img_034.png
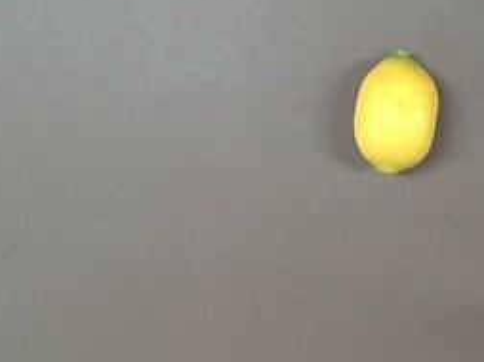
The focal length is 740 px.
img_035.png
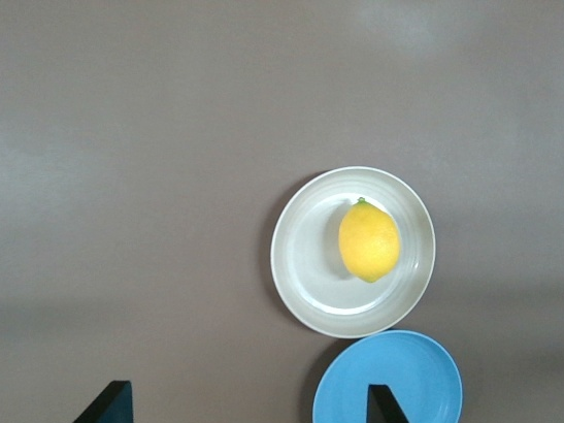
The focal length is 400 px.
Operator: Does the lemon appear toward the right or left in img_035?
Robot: Right
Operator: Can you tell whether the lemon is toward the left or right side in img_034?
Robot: Right
